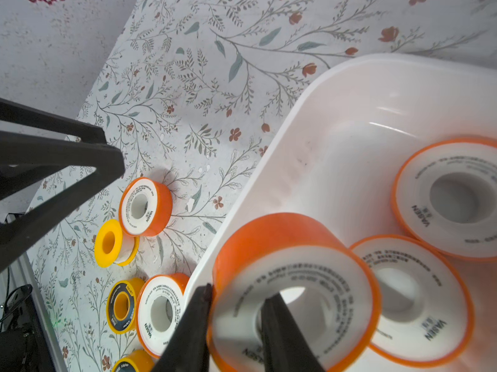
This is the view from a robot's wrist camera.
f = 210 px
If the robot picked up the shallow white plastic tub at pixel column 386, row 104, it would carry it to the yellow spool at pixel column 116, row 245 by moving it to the left in the frame.
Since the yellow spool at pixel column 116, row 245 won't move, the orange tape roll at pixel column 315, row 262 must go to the left in the image to meet it.
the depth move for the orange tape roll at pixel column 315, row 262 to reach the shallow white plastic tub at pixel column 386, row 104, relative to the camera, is farther
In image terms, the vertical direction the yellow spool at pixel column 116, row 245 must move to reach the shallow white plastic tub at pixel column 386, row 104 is up.
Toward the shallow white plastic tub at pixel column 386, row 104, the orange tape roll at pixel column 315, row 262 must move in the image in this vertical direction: up.
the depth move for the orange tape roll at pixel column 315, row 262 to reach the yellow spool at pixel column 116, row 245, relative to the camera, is farther
